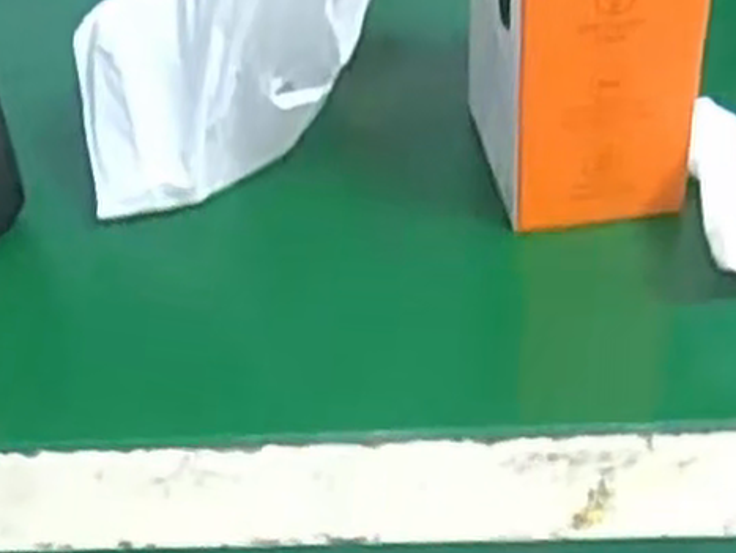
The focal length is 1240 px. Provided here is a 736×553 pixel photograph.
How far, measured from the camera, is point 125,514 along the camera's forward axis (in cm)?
36.9

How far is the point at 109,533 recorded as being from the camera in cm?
36.4

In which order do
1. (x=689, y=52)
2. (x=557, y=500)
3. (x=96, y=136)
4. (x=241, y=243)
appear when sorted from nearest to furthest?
(x=557, y=500), (x=689, y=52), (x=96, y=136), (x=241, y=243)

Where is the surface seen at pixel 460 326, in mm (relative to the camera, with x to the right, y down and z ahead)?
(39, 22, 533)

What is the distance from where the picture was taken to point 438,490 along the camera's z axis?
37.0 cm

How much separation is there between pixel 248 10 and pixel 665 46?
14.5cm

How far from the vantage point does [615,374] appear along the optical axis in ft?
1.637

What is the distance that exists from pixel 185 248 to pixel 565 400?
178mm

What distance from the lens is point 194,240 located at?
1.804 feet

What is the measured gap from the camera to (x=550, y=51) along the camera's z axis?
423 millimetres

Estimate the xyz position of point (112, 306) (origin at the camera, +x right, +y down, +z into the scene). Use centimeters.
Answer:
(-11.6, 1.4, 55.6)

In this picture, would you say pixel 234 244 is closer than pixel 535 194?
No

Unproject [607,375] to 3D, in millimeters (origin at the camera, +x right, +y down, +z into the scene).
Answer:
(95, 40, 501)

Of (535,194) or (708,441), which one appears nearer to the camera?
(708,441)

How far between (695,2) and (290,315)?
0.741 ft

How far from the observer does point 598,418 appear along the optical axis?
1.667 feet

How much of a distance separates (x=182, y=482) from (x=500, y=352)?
0.624 feet

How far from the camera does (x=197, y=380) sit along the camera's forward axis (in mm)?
565

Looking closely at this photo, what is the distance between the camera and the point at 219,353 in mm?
562

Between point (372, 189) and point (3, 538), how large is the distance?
0.754ft

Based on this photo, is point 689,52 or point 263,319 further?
point 263,319

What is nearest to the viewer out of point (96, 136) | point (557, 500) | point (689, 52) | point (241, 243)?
point (557, 500)

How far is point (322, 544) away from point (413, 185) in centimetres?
20.6
